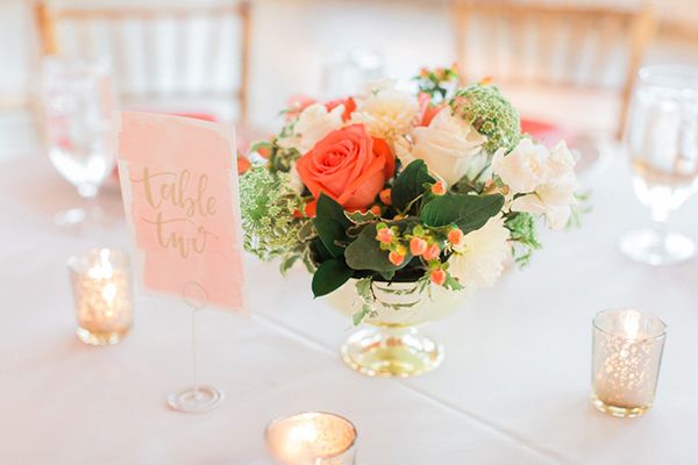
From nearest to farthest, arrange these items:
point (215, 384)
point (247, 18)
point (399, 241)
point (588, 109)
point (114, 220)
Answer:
1. point (399, 241)
2. point (215, 384)
3. point (114, 220)
4. point (247, 18)
5. point (588, 109)

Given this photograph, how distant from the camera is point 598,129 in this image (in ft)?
10.1

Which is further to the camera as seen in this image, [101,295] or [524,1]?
[524,1]

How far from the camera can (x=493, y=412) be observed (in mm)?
892

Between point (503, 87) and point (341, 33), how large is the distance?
5.27 feet

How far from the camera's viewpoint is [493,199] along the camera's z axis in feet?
2.63

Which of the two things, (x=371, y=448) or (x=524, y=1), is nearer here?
(x=371, y=448)

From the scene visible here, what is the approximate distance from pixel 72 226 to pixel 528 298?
68 cm

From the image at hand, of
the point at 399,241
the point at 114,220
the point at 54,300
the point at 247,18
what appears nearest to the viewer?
the point at 399,241

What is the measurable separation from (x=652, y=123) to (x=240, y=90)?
1.18 metres

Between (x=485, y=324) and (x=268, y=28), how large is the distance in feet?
10.4

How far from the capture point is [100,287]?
1.00 meters

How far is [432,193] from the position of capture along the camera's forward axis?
81 cm

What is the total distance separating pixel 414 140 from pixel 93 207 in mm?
663

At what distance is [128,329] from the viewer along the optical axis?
104cm

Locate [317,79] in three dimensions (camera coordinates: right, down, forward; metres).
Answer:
(-0.13, -0.64, 3.76)

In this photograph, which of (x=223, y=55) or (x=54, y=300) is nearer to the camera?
(x=54, y=300)

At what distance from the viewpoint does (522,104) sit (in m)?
3.17

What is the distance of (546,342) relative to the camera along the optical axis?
104 centimetres

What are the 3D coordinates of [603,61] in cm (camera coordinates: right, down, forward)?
(63, -43, 225)

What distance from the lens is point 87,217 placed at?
1.36 m

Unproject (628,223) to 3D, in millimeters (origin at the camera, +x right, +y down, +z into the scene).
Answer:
(428, -13, 1377)

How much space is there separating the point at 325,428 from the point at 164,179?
10.9 inches
